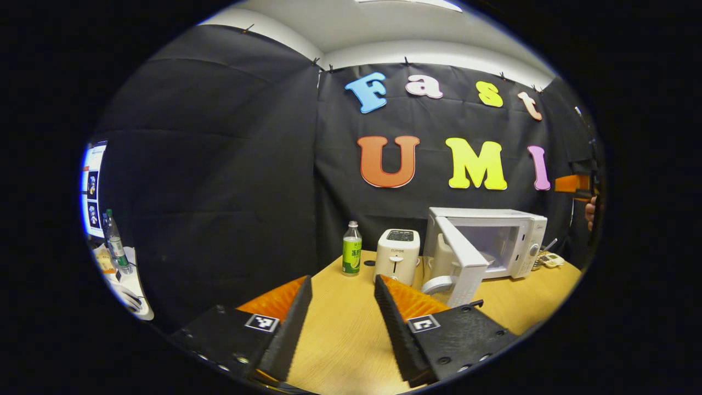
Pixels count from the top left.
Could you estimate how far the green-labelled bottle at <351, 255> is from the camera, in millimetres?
around 513 mm
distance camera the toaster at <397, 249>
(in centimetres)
around 43.6 cm
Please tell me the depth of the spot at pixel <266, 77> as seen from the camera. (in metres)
around 0.612 m
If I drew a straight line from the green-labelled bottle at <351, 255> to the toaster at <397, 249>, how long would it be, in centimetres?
around 15.0 cm
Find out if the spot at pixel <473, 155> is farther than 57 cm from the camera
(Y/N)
Y
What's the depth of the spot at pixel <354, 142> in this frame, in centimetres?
around 88.7 cm
